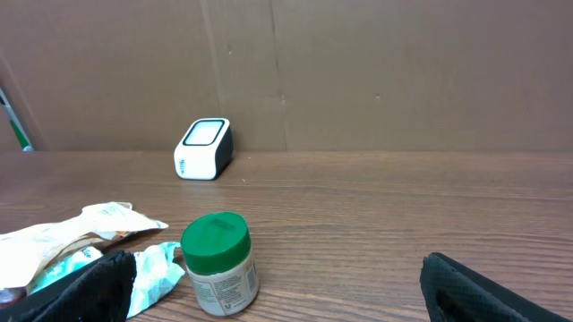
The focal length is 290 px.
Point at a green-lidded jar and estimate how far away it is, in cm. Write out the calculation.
Pixel: (216, 238)
Opposite edges: (188, 272), (252, 256)
Apparent size = sqrt((252 - 188)**2 + (272 - 256)**2) = 66 px
Real size ~ 6.1 cm
Depth = focal length * real size / apparent size = 290 * 6.1 / 66 = 26.8 cm
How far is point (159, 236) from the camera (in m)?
0.421
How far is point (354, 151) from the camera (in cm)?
61.7
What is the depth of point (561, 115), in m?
0.504
